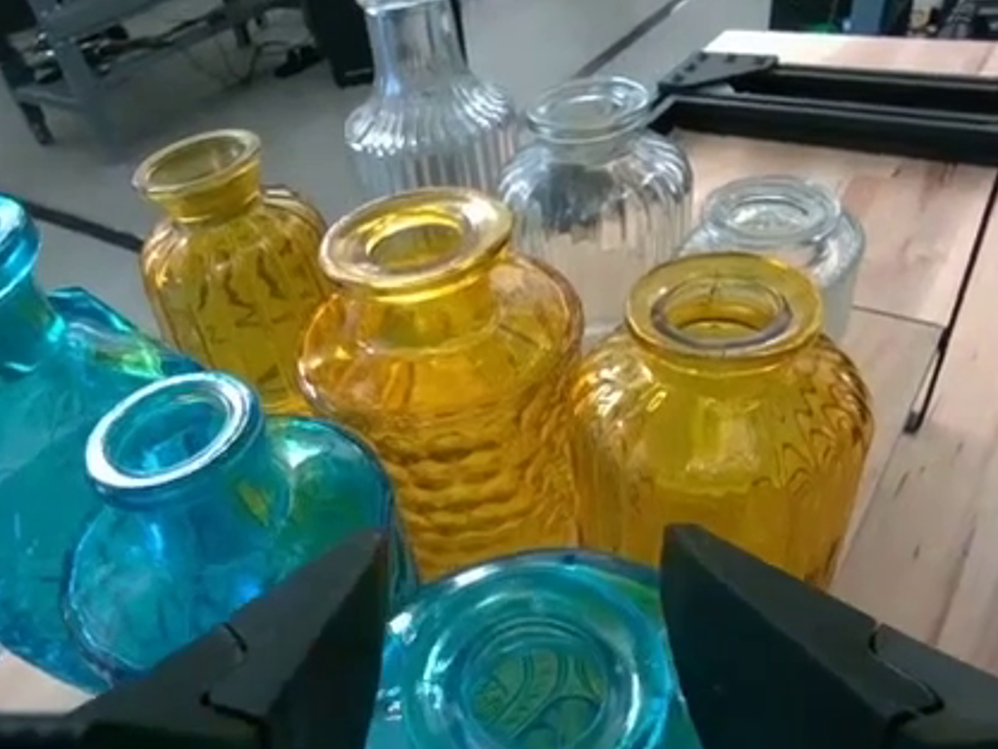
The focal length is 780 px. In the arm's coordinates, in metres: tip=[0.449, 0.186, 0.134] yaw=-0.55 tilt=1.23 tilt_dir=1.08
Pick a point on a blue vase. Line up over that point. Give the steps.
Blue vase: at (5, 362)
Going straight down, the gripper lands at: (540, 586)
Error right in the image ≈ -0.099 m
Error up in the image ≈ 0.053 m
Image right, in the arm's axes = (cos(yaw), sin(yaw)) = (cos(-0.55), sin(-0.55)) = (0.853, -0.523)
Image up, in the arm's axes = (-sin(yaw), cos(yaw)) = (0.523, 0.853)
Move = error right × image right + error up × image up = -0.099 × (0.853, -0.523) + 0.053 × (0.523, 0.853) = (-0.057, 0.097) m
Target = tip + move = (0.449, 0.186) + (-0.057, 0.097) = (0.392, 0.283) m
Length of the move = √((-0.057)² + 0.097²) = 0.113 m
Lined up before the move (within 0.02 m)? 0.113 ≥ 0.02, so no
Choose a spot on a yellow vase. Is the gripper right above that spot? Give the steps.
Yellow vase: at (723, 422)
Going straight down, the gripper lands at: (540, 586)
Error right in the image ≈ 0.037 m
Error up in the image ≈ 0.041 m
Image right, in the arm's axes = (cos(yaw), sin(yaw)) = (cos(-0.55), sin(-0.55)) = (0.853, -0.523)
Image up, in the arm's axes = (-sin(yaw), cos(yaw)) = (0.523, 0.853)
Move = error right × image right + error up × image up = 0.037 × (0.853, -0.523) + 0.041 × (0.523, 0.853) = (0.053, 0.016) m
Target = tip + move = (0.449, 0.186) + (0.053, 0.016) = (0.502, 0.202) m
Length of the move = √(0.053² + 0.016²) = 0.055 m
Lined up (within 0.02 m)? 0.055 ≥ 0.02, so no
